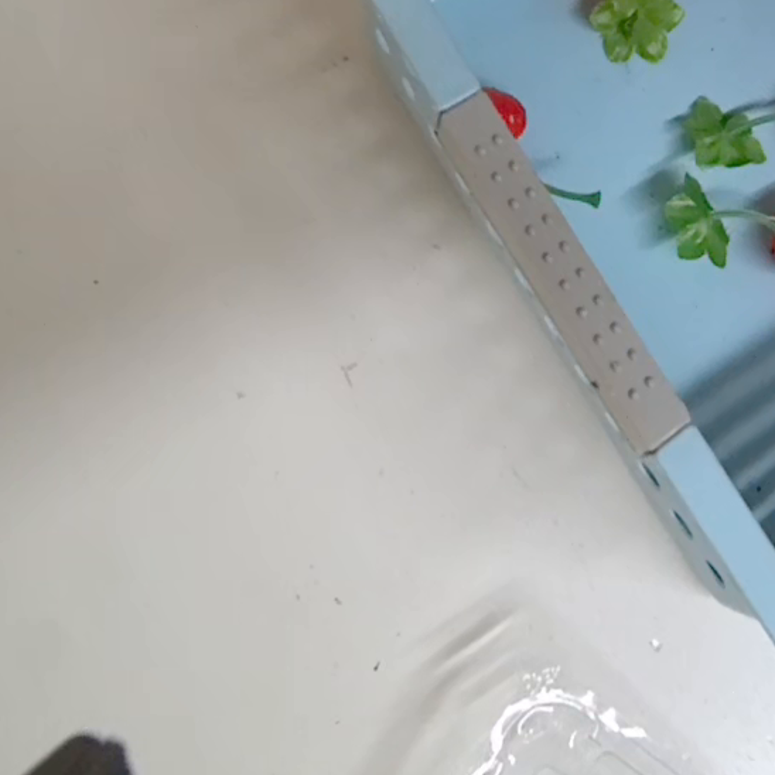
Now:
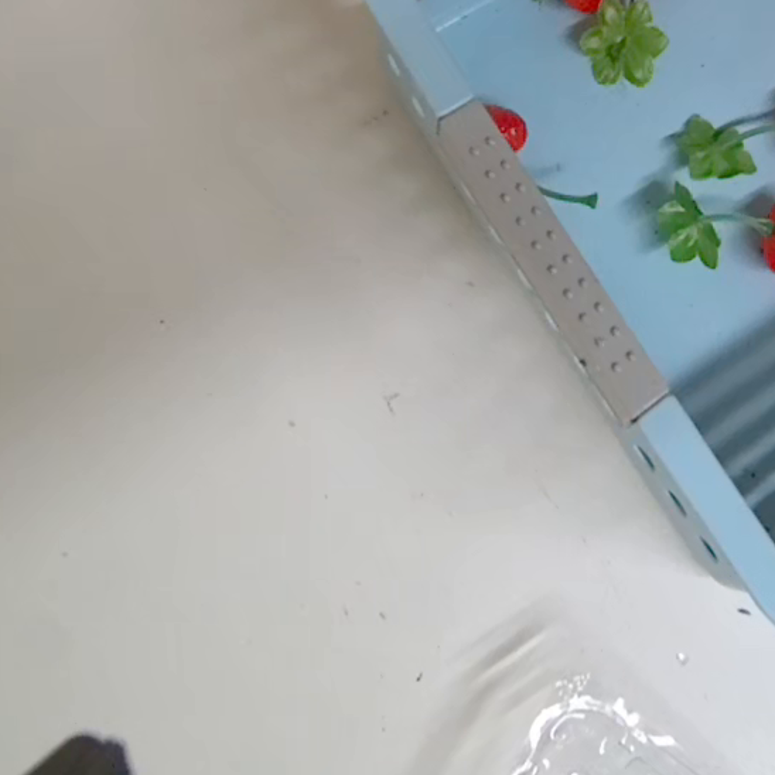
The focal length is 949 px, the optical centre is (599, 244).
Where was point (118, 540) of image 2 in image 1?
[46, 520]
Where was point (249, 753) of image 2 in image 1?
[191, 748]
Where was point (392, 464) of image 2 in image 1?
[350, 439]
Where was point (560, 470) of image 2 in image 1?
[531, 447]
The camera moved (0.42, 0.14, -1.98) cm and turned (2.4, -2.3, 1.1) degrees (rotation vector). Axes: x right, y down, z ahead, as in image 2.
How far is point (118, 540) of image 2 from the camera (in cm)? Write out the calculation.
Match in image 1: (46, 520)
Lens distortion: small, but non-square pixels can throw off triangulation
Depth by eye ≈ 25.9 cm
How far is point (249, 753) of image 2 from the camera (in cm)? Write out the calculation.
Match in image 1: (191, 748)
Lens distortion: small, but non-square pixels can throw off triangulation
Depth by eye ≈ 25.2 cm
